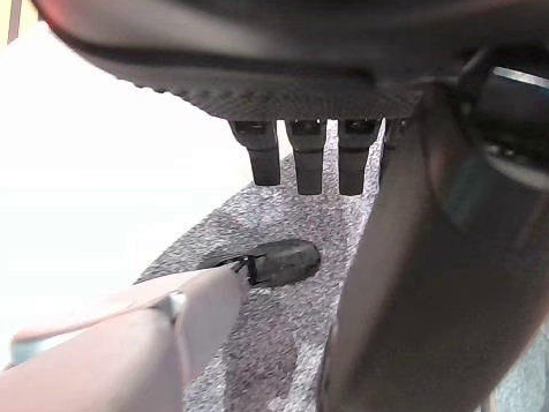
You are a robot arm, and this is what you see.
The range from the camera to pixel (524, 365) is fifty centimetres.
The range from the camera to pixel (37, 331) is twenty-two centimetres.
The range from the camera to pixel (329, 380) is nine centimetres.
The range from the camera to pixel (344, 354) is eight centimetres.
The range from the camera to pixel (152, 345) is twenty centimetres.
